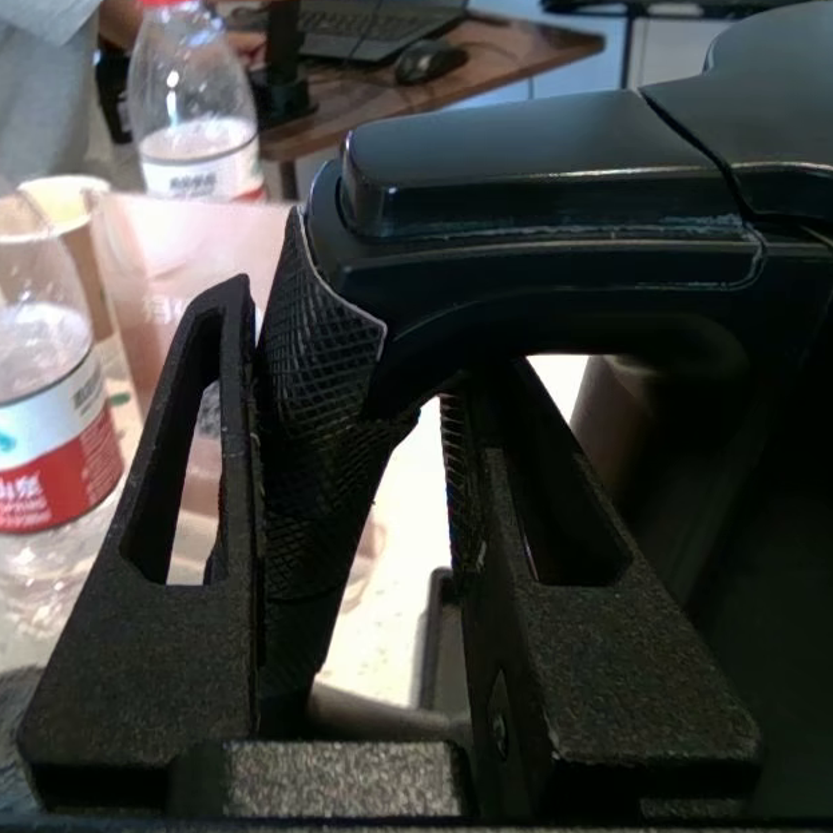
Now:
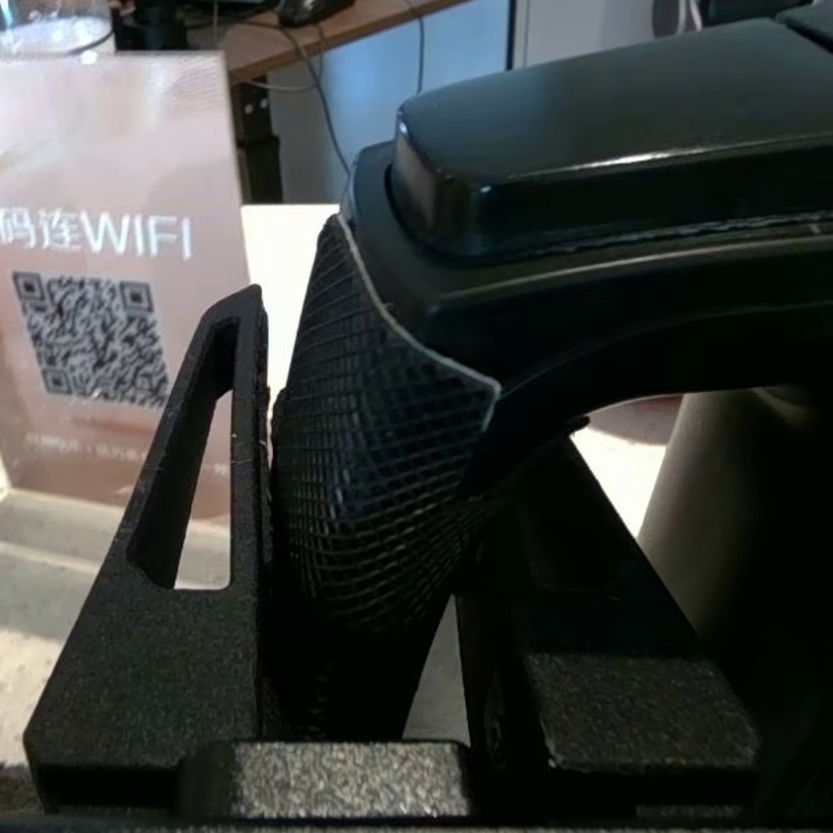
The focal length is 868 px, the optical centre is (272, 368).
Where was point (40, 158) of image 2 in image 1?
[212, 269]
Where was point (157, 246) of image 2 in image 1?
hidden
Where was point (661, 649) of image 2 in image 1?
on the gripper
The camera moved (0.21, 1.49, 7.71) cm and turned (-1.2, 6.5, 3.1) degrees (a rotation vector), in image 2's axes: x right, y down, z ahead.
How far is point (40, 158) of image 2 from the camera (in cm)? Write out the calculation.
In image 1: (212, 269)
Lens distortion: small
Without the rotation = (212, 269) rotated by (1.2, -6.5, -3.1) degrees = (106, 255)
Shift in y = 255 - 158 = 97 px
Pixels from centre = 255 - 368 = -113 px
Depth = (focal length * move down - pixels from centre * move ahead) / shift = (868 * 1.49 - (-113) * 7.71) / 97 = (1293.32 - (-871.23)) / 97 = 2164.55 / 97 = 22.3 cm
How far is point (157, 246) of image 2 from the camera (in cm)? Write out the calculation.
In image 1: hidden, so can't triangulate
Estimated depth ~ 22.7 cm
